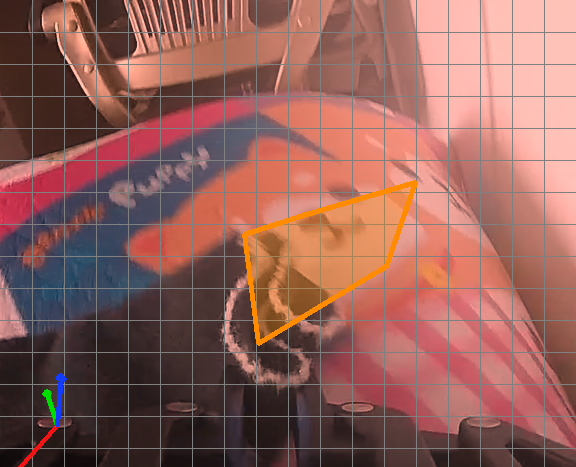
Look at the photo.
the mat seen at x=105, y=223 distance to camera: 29.3 centimetres
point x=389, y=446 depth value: 8.1 centimetres
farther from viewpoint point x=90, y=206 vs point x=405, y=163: point x=405, y=163
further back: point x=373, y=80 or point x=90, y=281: point x=373, y=80
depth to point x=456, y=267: 26.3 centimetres
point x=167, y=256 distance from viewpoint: 26.3 centimetres
